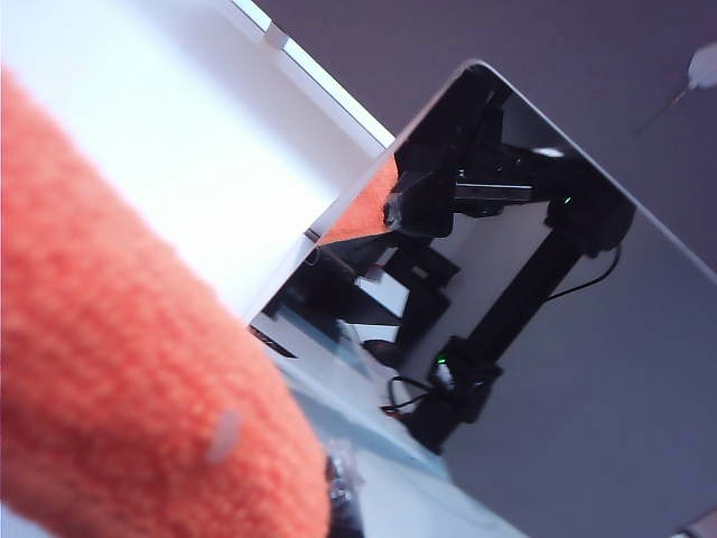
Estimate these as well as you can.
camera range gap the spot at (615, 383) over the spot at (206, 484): 19.5 inches
